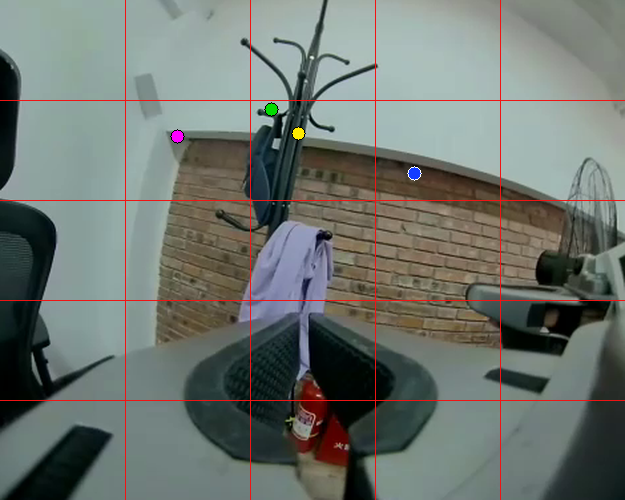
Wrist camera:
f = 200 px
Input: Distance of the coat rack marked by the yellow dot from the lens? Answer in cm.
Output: 44.1 cm.
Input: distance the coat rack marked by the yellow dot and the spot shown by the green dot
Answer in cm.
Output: 44.6 cm.
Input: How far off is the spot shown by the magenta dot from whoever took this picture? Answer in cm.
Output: 81.7 cm.
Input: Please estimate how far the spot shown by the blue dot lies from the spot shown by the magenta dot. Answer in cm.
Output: 121.7 cm.
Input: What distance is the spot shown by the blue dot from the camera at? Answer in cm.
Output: 83.0 cm.
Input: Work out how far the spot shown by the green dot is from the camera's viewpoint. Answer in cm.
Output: 72.3 cm.
